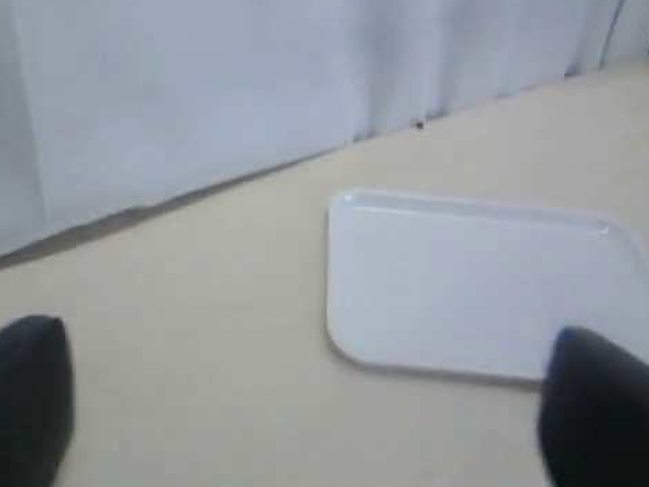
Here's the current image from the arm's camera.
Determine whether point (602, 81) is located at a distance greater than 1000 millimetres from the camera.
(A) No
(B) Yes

A

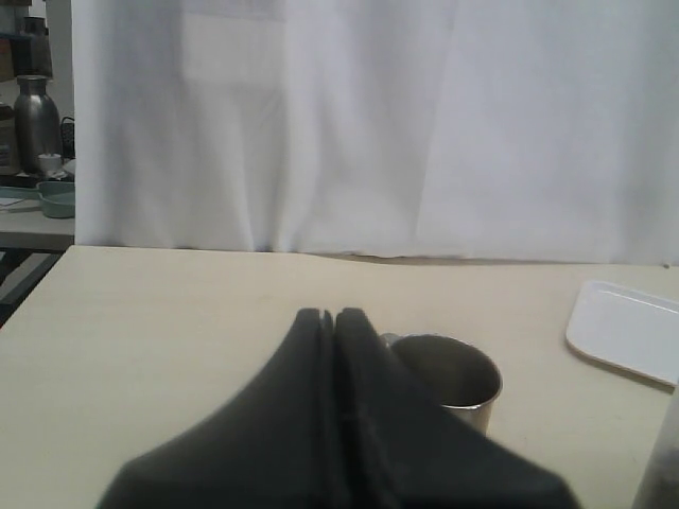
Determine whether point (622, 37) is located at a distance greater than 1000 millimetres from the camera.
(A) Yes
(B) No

B

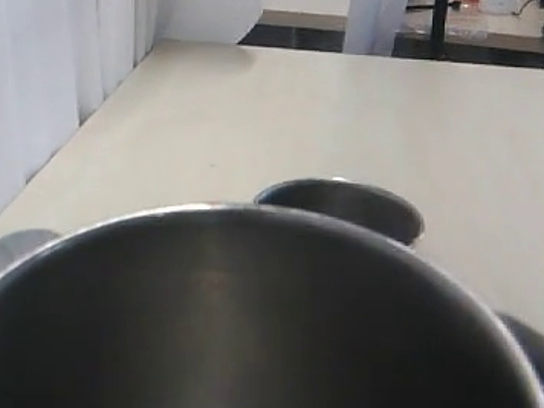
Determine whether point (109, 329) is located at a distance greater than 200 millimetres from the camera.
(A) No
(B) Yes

A

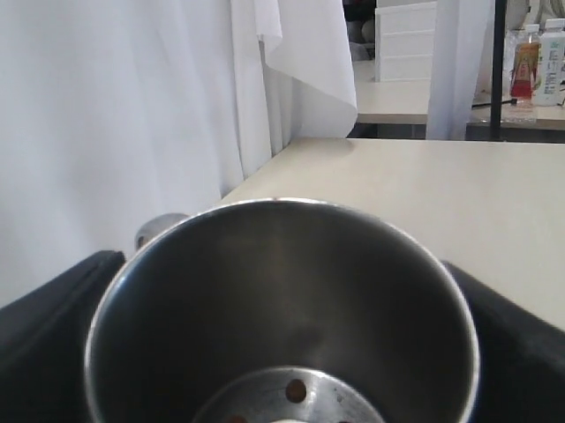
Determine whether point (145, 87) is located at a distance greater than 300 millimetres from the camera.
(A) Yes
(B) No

A

